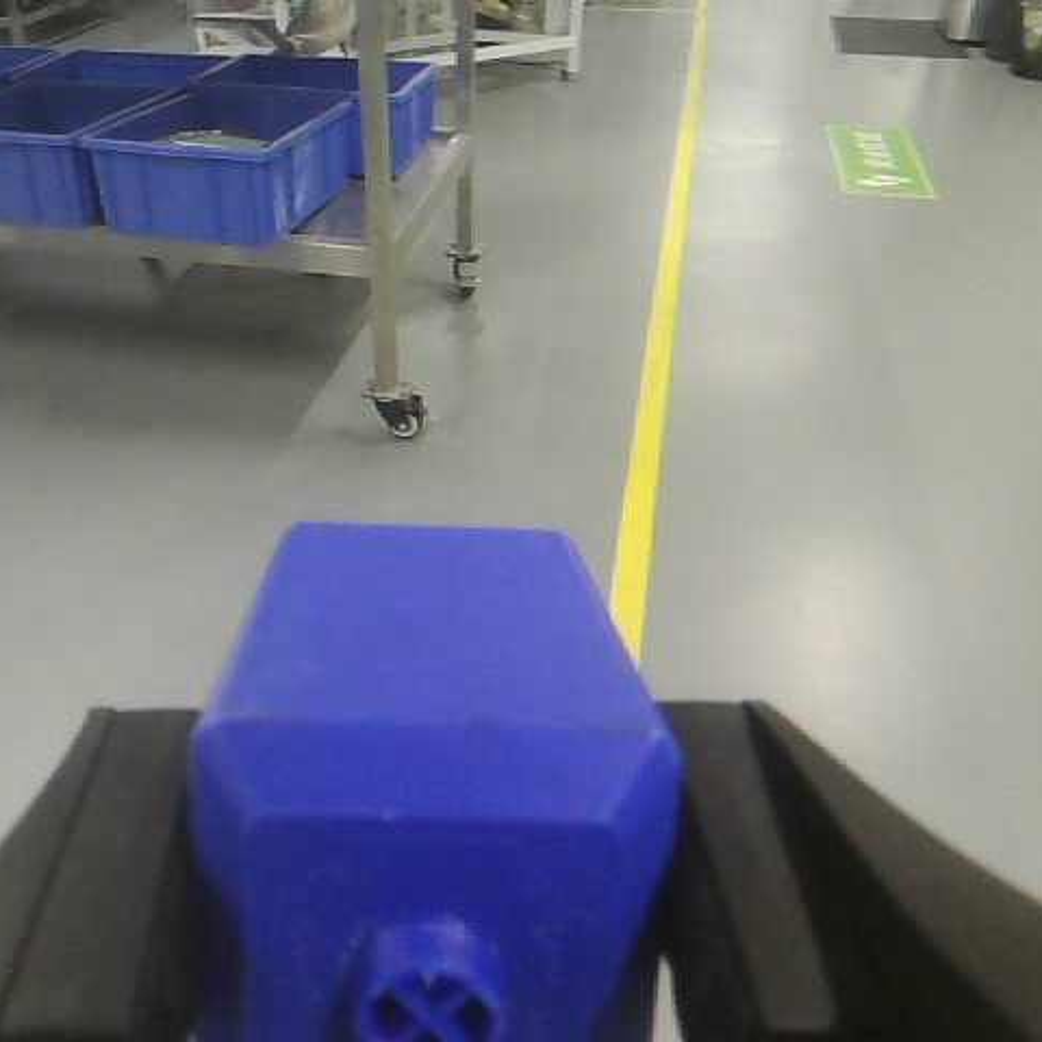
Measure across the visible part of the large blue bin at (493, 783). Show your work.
True size ≈ 4.3 cm
Edges: (192, 783), (678, 783)
Size in the image = 678 - 192 = 486 px
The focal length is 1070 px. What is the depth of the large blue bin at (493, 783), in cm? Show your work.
Distance from the camera = focal length × true size / size in the image = 1070 × 4.3 / 486 = 9.5 cm
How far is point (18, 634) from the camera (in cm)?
163.9
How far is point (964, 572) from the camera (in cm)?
169.8
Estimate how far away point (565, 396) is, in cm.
220.2
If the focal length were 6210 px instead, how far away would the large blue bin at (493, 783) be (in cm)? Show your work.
Distance from the camera = focal length × true size / size in the image = 6210 × 4.3 / 486 = 54.9 cm
